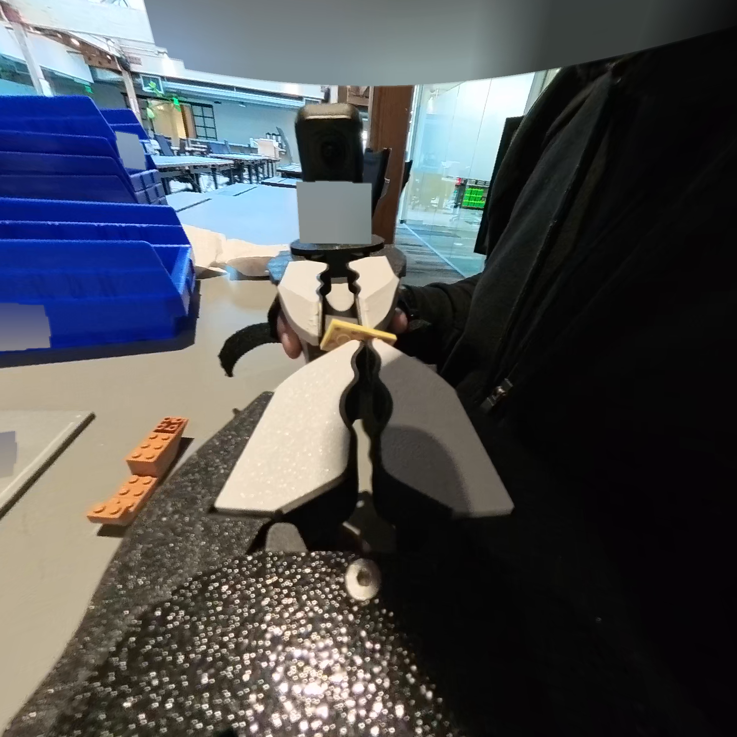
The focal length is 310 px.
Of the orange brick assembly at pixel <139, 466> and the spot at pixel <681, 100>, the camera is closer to the spot at pixel <681, 100>.
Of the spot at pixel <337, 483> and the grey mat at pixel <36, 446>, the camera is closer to the spot at pixel <337, 483>.
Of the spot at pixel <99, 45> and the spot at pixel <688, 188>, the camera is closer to the spot at pixel <688, 188>.
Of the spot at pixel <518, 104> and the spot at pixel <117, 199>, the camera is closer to the spot at pixel <117, 199>.
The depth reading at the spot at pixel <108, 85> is 499.4 centimeters.
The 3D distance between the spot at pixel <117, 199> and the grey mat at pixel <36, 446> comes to 52.5 centimeters.
